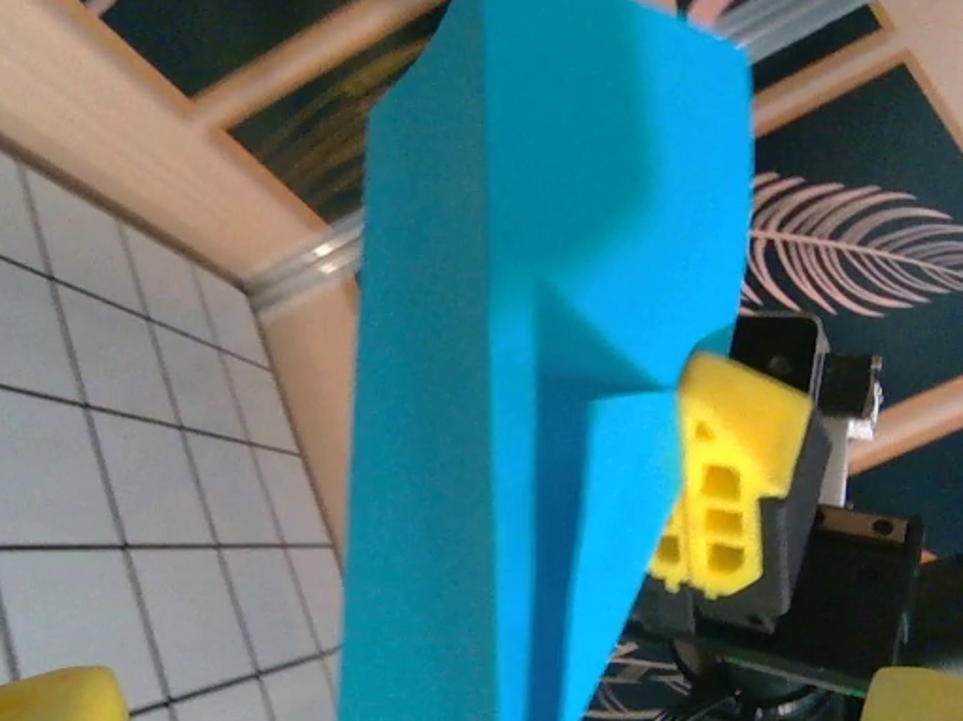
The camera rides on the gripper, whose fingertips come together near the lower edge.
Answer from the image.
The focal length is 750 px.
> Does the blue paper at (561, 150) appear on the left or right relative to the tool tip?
right
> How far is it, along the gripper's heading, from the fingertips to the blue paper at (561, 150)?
0.094 meters
